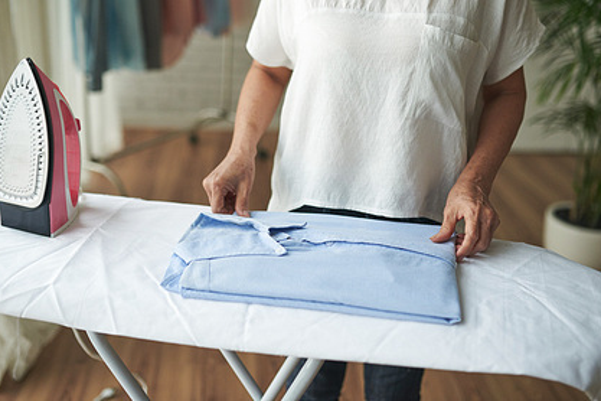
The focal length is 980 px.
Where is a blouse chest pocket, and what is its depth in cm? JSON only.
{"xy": [448, 67], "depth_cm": 151.5}
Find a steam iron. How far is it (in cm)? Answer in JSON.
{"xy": [35, 155], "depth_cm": 143.5}
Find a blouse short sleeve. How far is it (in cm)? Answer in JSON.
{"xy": [513, 26], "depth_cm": 154.2}
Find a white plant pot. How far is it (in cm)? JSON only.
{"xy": [582, 240], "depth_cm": 297.0}
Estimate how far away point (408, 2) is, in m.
1.511
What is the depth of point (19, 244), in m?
1.425
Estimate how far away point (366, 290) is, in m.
1.314
